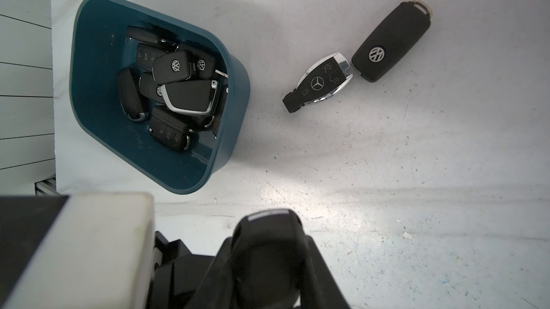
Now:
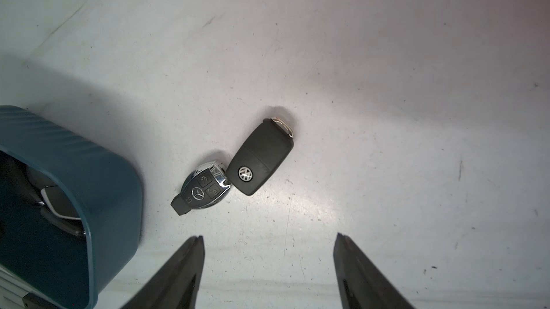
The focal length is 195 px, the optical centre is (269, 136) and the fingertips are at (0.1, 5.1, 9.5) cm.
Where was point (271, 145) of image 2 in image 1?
[408, 24]
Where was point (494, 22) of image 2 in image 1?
out of view
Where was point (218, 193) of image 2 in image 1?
[339, 81]
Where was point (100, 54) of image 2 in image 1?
out of view
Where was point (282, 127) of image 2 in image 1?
[420, 8]
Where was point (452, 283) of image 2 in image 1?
out of view
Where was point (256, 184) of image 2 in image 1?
[387, 64]
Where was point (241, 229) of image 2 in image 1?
[348, 130]
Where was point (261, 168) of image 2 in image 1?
[395, 46]
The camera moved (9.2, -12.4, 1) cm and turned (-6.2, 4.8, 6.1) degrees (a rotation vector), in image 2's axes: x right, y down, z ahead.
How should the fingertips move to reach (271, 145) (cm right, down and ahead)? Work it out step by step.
In image 1: (408, 24)
Lens distortion: small
Corrected for the turn = (408, 24) rotated by (6.2, -4.8, -6.1) degrees = (380, -13)
Parallax in y = -13 - 145 = -158 px
Pixels from centre = -13 - 136 = -149 px
Depth = (focal length · move down - pixels from centre · move ahead) / parallax = (195 · (-12.4) - (-149) · 1) / (-158) = (-2418 - (-149)) / (-158) = -2269 / (-158) = 14.4 cm
Right of the camera = (x - centre x) · depth / focal length = (271 - 269) · 14.4 / 195 = 0.1 cm
Down from the camera = (y - centre y) · depth / focal length = (145 - 136) · 14.4 / 195 = 0.7 cm
Offset = (right, down, depth) - fingertips = (0.1, 0.7, 14.4) - (0.1, 5.1, 9.5) = (0.0, -4.4, 4.9) cm
Is that point where the fingertips would close? no
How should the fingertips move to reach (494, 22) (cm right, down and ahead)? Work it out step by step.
In image 1: out of view, so can't triangulate
Depth ≈ 11.4 cm
Right of the camera ≈ 13.2 cm
Down from the camera ≈ -6.2 cm
Offset = (right, down, depth) - fingertips = (13.2, -6.2, 11.4) - (0.1, 5.1, 9.5) = (13.1, -11.3, 1.9) cm
Is that point where the fingertips would close? no
